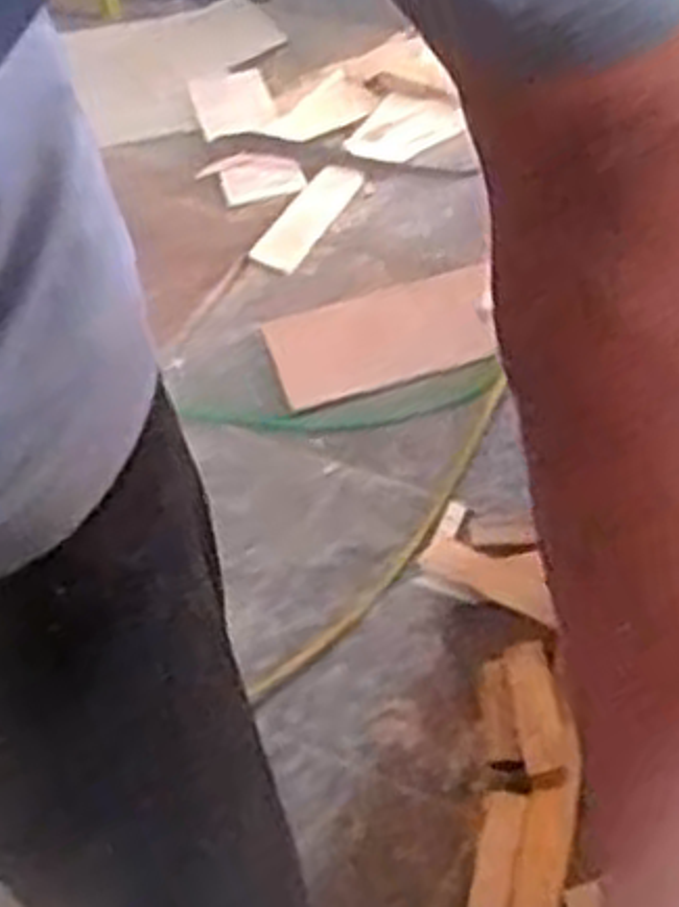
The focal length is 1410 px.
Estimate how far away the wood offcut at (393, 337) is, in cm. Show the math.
Endpoints: (273, 368), (489, 307)
True size ≈ 25.2 cm
Size in pixels = √((489 - 273)² + (368 - 307)²) = 224 px
Depth = focal length × true size / size in pixels = 1410 × 25.2 / 224 = 158.6 cm
